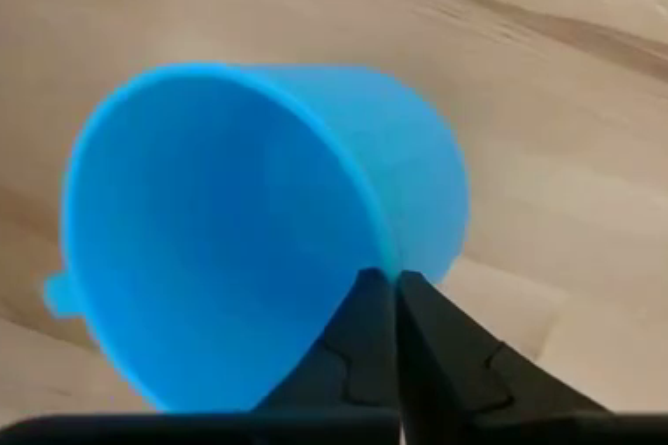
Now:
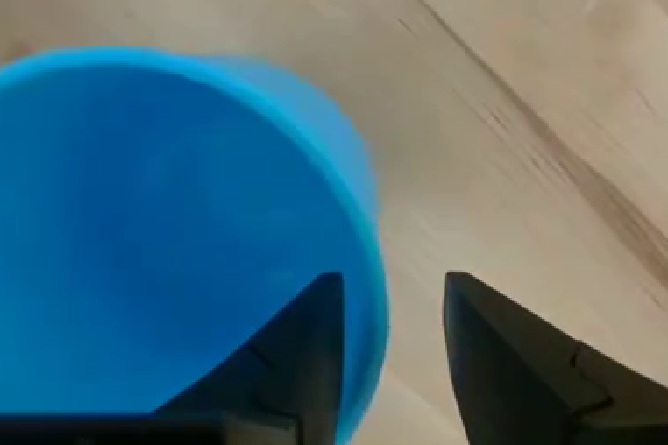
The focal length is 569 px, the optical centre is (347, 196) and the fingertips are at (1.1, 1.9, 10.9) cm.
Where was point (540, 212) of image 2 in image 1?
[533, 74]
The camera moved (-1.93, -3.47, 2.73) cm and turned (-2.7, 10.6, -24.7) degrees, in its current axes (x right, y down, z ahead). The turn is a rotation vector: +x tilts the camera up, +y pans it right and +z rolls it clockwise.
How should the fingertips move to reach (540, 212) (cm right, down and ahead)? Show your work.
In image 1: (533, 74)
Lens distortion: small
With the camera's turn undone = (533, 74) rotated by (2.7, -10.6, 24.7) degrees = (463, 117)
Shift in y = 117 - 212 = -95 px
Pixels from centre = 117 - 196 = -79 px
Depth = (focal length · move down - pixels from centre · move ahead) / shift = (569 · (-3.47) - (-79) · 2.73) / (-95) = (-1974.43 - (-215.67)) / (-95) = -1758.76 / (-95) = 18.5 cm
Right of the camera = (x - centre x) · depth / focal length = (540 - 347) · 18.5 / 569 = 6.3 cm
Down from the camera = (y - centre y) · depth / focal length = (212 - 196) · 18.5 / 569 = 0.5 cm
Offset = (right, down, depth) - fingertips = (6.3, 0.5, 18.5) - (1.1, 1.9, 10.9) = (5.2, -1.4, 7.6) cm
Is that point where the fingertips would close? no
